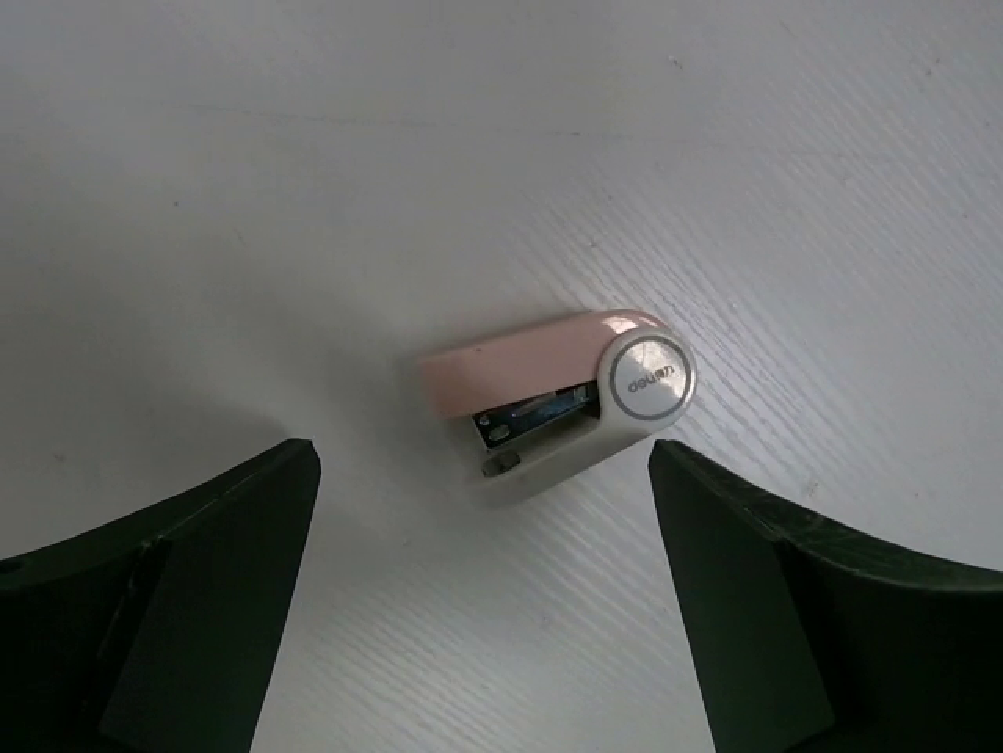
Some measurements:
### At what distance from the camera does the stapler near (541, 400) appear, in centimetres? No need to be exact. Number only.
15

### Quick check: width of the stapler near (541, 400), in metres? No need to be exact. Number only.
0.04

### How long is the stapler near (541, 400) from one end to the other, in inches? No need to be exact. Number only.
3

